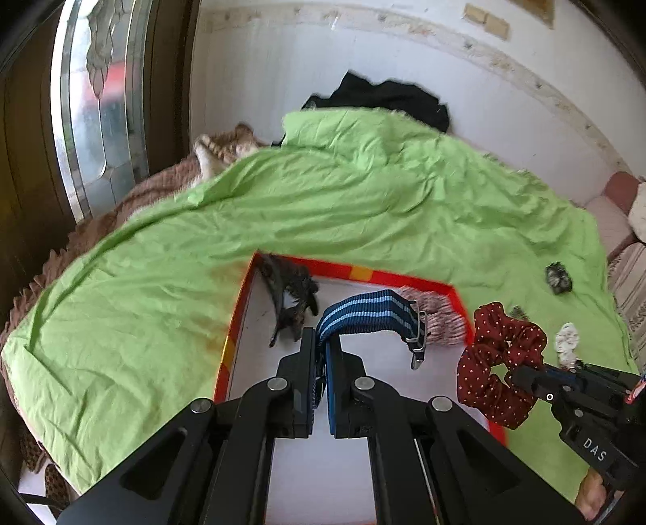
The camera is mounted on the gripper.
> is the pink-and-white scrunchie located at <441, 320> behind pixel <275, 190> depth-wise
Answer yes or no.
no
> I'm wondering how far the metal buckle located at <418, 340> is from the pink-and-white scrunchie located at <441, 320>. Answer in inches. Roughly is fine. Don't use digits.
seven inches
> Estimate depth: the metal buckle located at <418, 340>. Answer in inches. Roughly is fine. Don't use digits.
four inches
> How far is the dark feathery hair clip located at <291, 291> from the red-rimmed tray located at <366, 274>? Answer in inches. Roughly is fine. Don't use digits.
four inches
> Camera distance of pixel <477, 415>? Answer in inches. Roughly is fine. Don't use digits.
eight inches
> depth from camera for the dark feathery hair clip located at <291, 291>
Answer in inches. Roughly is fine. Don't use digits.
nine inches
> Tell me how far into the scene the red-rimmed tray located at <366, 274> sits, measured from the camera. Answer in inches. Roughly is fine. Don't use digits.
eleven inches
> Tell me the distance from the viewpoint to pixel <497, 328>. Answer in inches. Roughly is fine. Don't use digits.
six inches
